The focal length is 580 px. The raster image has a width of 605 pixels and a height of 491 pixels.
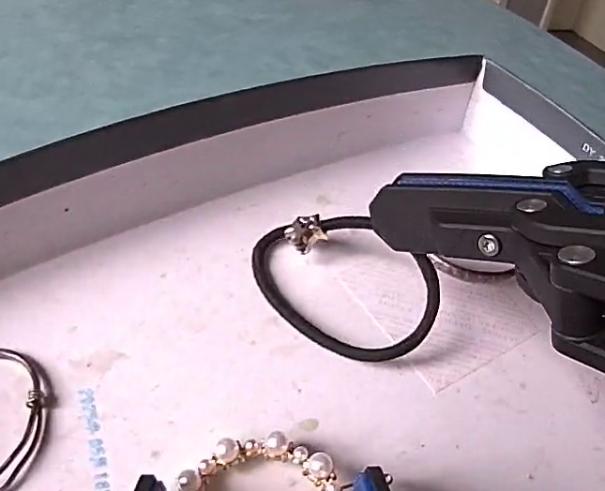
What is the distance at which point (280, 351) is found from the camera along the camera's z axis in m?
0.16

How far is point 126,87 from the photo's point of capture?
0.26m

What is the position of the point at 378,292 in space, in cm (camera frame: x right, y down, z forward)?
(2.4, 1.4, 17.8)

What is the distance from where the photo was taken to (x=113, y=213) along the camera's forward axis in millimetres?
176

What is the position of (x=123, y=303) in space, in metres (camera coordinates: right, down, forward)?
(-0.052, 0.016, 0.161)

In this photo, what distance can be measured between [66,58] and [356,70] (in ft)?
0.53

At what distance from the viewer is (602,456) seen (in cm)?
14.7

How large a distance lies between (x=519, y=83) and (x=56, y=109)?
20.1 cm

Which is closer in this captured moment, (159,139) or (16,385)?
(16,385)

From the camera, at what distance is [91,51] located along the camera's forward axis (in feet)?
0.94

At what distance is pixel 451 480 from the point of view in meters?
0.14

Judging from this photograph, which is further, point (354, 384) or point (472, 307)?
point (472, 307)

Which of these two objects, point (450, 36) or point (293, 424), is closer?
point (293, 424)

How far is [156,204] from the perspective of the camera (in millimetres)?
185

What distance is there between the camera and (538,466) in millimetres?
142

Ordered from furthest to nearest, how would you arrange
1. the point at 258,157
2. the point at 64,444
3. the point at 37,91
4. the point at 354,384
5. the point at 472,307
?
the point at 37,91 > the point at 258,157 > the point at 472,307 > the point at 354,384 > the point at 64,444

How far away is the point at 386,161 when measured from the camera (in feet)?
0.76

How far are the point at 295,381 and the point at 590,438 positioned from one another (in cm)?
9.1

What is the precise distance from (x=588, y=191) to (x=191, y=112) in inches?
4.53

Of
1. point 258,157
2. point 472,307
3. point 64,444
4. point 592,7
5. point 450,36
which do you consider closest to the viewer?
point 64,444

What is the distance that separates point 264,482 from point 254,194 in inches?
4.25

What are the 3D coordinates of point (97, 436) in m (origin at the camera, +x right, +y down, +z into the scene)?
(-0.051, 0.046, 0.130)
